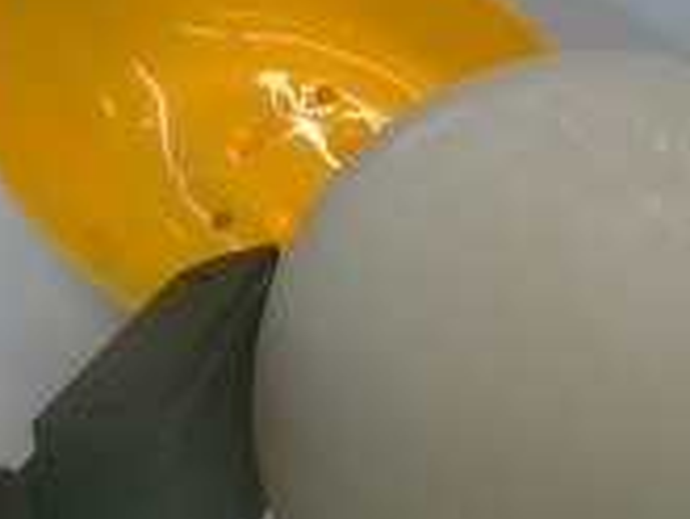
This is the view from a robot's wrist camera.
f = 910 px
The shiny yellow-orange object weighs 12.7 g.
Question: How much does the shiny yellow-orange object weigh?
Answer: 12.7 g

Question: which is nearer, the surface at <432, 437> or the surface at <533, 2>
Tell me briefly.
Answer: Looks like the surface at <432, 437>.

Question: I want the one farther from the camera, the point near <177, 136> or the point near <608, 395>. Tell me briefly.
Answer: The point near <177, 136>, I'd say.

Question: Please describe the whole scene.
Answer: A large, smooth, pale grey rounded object fills the right side of the photo, with a dark gripper finger next to it at the lower left. Behind them is a shiny yellow-orange object with bright reflections and a few small round spots. The background is a plain light grey.

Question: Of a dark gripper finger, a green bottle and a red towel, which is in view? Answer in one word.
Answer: Finger

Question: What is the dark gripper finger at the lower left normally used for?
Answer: Gripping and holding objects

